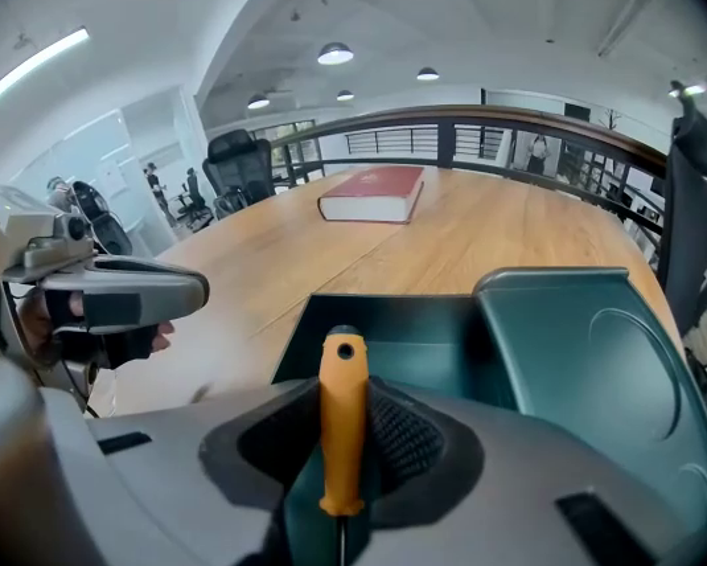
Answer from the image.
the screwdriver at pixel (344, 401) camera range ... 10 centimeters
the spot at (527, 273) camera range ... 9 centimeters
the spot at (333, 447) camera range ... 9 centimeters
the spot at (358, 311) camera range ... 14 centimeters
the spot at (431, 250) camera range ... 26 centimeters
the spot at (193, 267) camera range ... 33 centimeters
